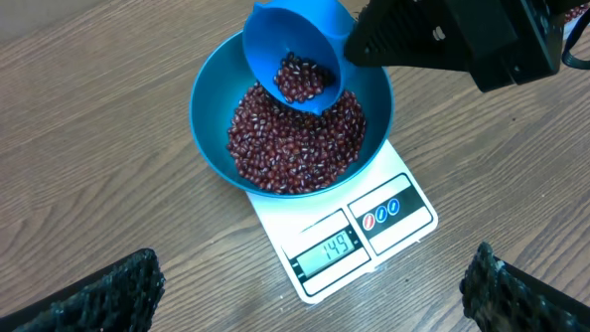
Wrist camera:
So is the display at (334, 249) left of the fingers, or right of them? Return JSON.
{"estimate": "right"}
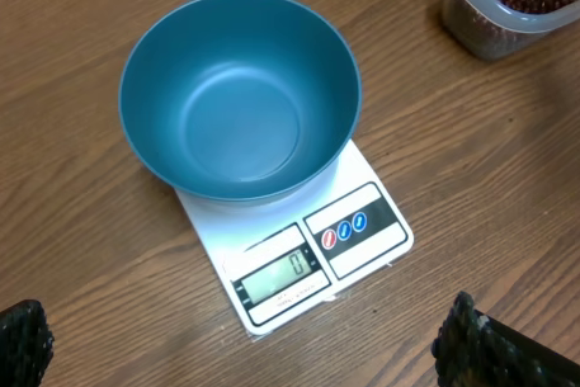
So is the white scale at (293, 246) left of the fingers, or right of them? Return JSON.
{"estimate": "right"}
